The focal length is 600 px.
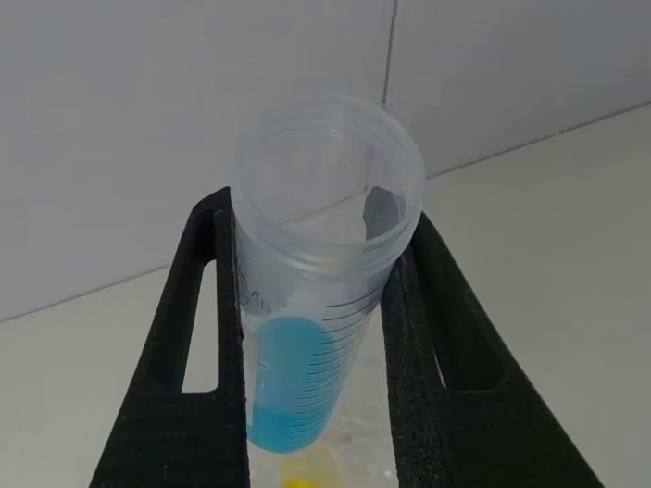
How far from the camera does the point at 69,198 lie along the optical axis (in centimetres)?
41.0

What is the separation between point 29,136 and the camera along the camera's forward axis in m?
0.363

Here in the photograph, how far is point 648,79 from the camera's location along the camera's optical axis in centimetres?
66.4

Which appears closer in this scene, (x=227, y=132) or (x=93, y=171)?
(x=93, y=171)

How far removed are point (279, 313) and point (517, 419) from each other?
0.050 m

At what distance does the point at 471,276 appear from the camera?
52.1cm

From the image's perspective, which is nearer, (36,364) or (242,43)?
(242,43)

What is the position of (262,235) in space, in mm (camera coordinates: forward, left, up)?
(100, 11, 1)

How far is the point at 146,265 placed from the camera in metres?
0.491

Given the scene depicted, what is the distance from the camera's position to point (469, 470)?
0.231 ft

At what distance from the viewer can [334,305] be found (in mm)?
111

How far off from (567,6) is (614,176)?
18.1cm

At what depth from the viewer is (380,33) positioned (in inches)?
17.68

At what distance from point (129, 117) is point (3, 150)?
0.084 metres

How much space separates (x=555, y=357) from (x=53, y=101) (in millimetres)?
397

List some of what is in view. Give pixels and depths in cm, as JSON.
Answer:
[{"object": "blue tube", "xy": [310, 315], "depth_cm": 11.2}]

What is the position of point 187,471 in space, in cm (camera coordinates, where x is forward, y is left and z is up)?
(6.8, 1.6, -2.6)

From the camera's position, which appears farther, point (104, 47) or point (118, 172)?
point (118, 172)
